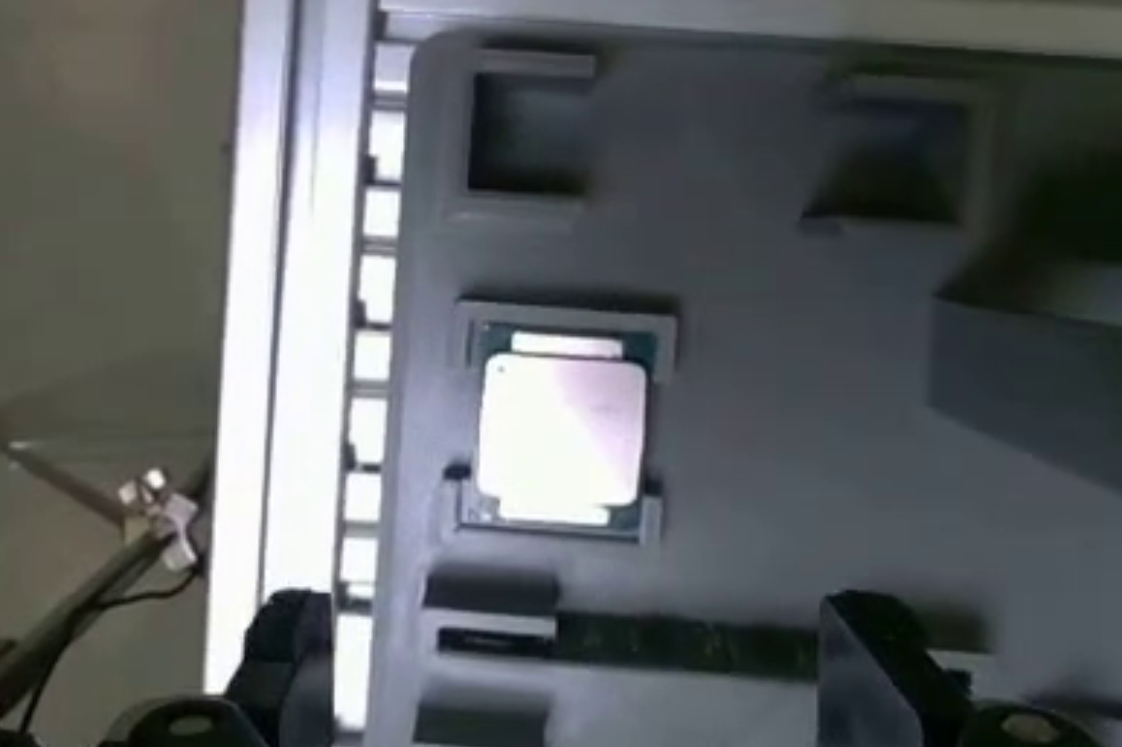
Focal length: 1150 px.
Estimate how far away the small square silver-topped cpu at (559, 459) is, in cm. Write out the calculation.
Physical span ≈ 4.3 cm
Opposite edges: (556, 521), (566, 356)
Span in pixels = sqrt((566 - 556)^2 + (521 - 356)^2) = 165 px
Distance from the camera = focal length * physical span / span in pixels = 1150 * 4.3 / 165 = 30.0 cm
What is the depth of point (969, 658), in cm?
28.0
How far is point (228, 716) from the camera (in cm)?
10.0
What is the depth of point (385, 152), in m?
0.31
